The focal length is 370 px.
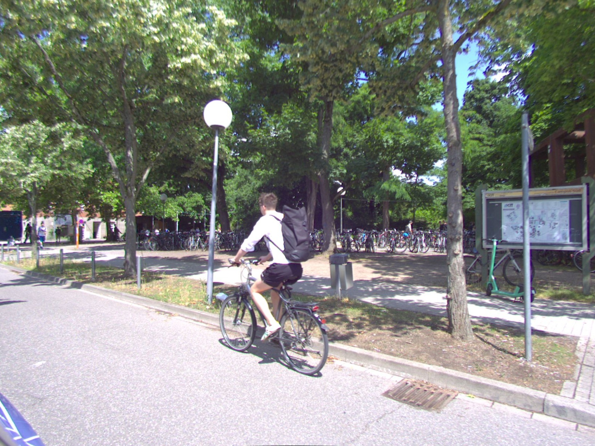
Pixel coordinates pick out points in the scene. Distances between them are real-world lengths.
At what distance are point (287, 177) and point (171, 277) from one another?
5.72m

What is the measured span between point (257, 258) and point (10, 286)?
9.37 meters

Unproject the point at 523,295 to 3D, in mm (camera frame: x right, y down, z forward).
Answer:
(4114, 1281, 6799)

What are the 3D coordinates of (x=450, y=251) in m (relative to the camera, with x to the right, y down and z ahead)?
(1.95, 0.35, 4.75)

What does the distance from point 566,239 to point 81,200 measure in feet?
130

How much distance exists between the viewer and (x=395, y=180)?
29738mm

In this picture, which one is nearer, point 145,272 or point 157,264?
point 145,272

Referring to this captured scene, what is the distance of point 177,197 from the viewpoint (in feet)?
140

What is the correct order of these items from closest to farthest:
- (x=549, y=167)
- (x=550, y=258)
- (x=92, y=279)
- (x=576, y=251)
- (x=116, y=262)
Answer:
(x=576, y=251)
(x=92, y=279)
(x=550, y=258)
(x=549, y=167)
(x=116, y=262)

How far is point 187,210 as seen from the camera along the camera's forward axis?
3974 cm

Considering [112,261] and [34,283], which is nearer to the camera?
[34,283]

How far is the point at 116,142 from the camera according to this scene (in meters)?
11.9

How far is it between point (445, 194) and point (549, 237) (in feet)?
87.9

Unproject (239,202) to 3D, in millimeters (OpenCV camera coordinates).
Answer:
(-5754, -1990, 36921)

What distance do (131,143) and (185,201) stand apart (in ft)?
108

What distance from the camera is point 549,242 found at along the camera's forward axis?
24.7 ft

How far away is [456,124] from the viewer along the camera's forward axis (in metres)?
4.65

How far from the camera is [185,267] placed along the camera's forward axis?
46.3 ft

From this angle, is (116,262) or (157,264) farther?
(116,262)

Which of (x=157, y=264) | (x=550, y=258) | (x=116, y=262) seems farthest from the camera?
(x=116, y=262)

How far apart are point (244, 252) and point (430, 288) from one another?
15.0m

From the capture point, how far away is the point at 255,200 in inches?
1358

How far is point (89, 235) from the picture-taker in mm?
53400
